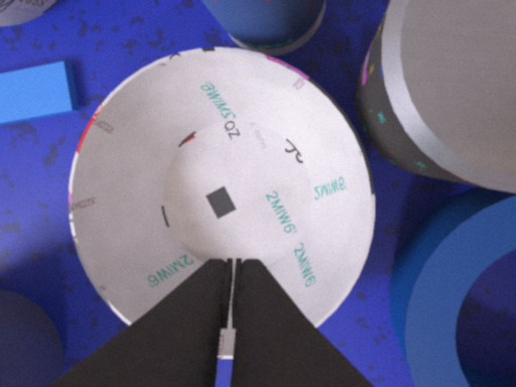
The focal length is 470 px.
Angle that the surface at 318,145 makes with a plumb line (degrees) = 32
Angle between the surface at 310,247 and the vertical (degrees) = 34
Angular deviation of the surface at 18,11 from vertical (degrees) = 12
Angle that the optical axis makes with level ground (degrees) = 81
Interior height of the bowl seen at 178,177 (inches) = 1.8
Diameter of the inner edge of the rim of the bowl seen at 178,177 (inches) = 4.8
